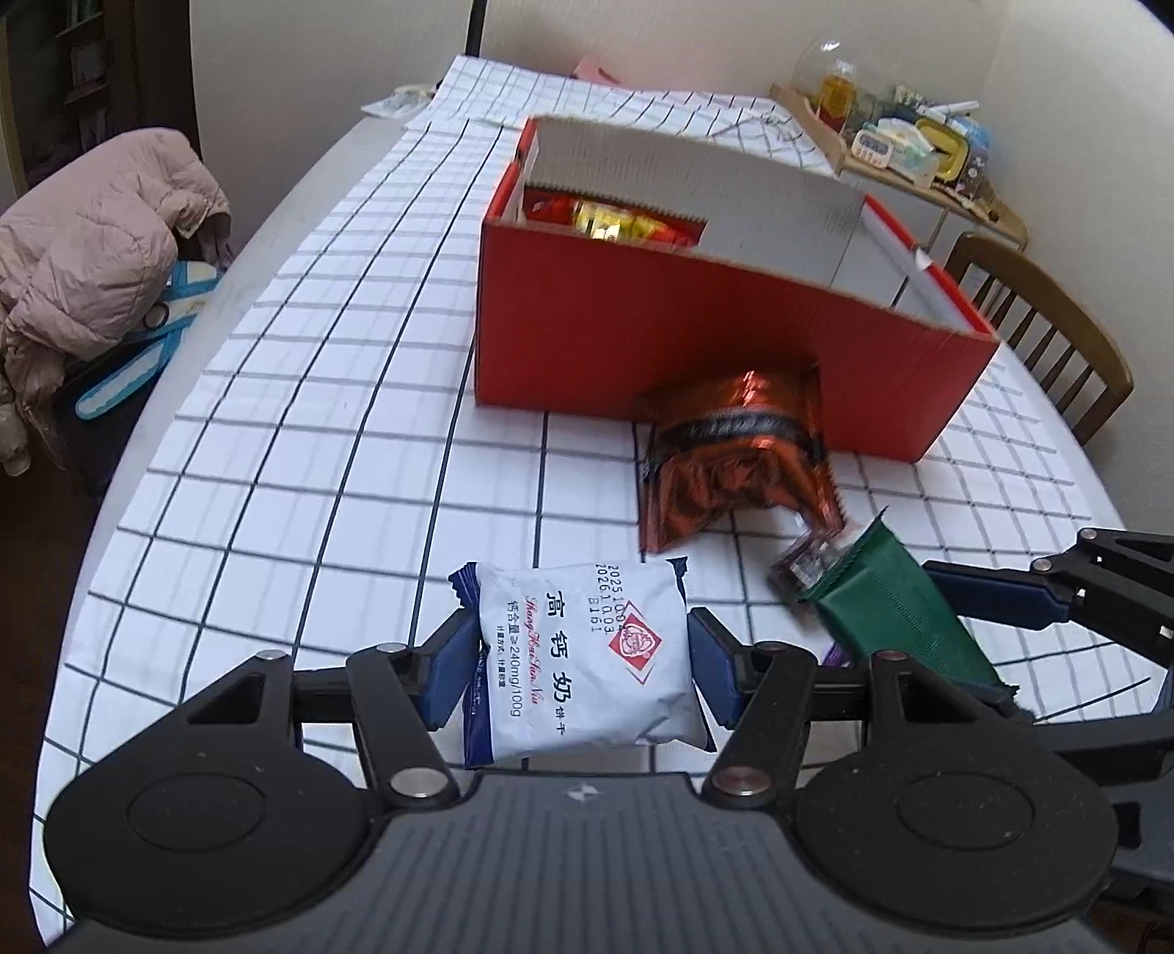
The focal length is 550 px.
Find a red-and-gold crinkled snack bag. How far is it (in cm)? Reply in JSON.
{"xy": [731, 442], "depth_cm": 21.7}
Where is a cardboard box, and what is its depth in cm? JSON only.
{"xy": [682, 326], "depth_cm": 23.5}
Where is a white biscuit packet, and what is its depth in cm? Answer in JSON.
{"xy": [585, 650], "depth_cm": 14.4}
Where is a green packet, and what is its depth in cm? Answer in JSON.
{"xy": [874, 601], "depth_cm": 14.9}
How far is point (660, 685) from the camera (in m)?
0.139
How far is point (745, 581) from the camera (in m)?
0.240
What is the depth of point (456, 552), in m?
0.228
